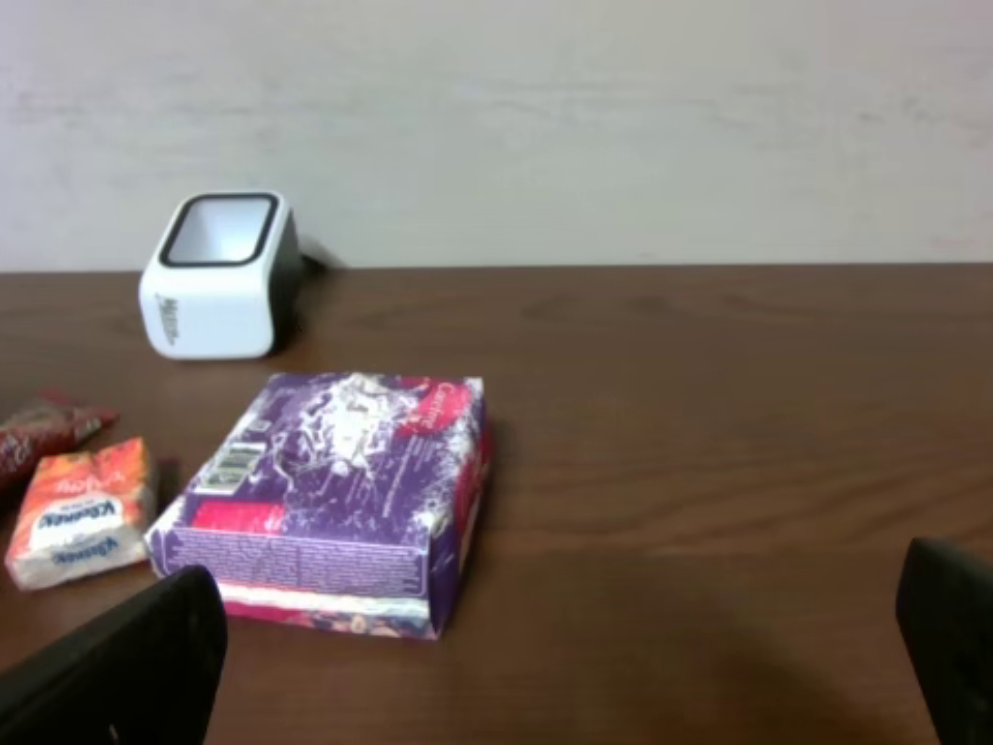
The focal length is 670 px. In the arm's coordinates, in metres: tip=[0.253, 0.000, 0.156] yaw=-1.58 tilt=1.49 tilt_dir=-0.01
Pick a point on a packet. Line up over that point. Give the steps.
Packet: pixel (87, 505)
Spot straight below the gripper: below the image
Error right in the image ≈ -0.209 m
Error up in the image ≈ 0.164 m
Image right, in the arm's axes = (cos(yaw), sin(yaw)) = (cos(-1.58), sin(-1.58)) = (-0.009, -1.000)
Image up, in the arm's axes = (-sin(yaw), cos(yaw)) = (1.000, -0.009)
Move = error right × image right + error up × image up = -0.209 × (-0.009, -1.000) + 0.164 × (1.000, -0.009) = (0.166, 0.208) m
Target = tip + move = (0.253, 0.000) + (0.166, 0.208) = (0.419, 0.208) m
Length of the move = √(0.166² + 0.208²) = 0.266 m
Lined up to begin with (within 0.02 m)? 0.266 ≥ 0.02, so no
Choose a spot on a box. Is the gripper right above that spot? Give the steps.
Box: pixel (323, 516)
Spot straight below the gripper: below the image
Error right in the image ≈ -0.087 m
Error up in the image ≈ 0.132 m
Image right, in the arm's axes = (cos(yaw), sin(yaw)) = (cos(-1.58), sin(-1.58)) = (-0.009, -1.000)
Image up, in the arm's axes = (-sin(yaw), cos(yaw)) = (1.000, -0.009)
Move = error right × image right + error up × image up = -0.087 × (-0.009, -1.000) + 0.132 × (1.000, -0.009) = (0.133, 0.086) m
Target = tip + move = (0.253, 0.000) + (0.133, 0.086) = (0.386, 0.086) m
Length of the move = √(0.133² + 0.086²) = 0.158 m
Lined up (within 0.02 m)? 0.158 ≥ 0.02, so no
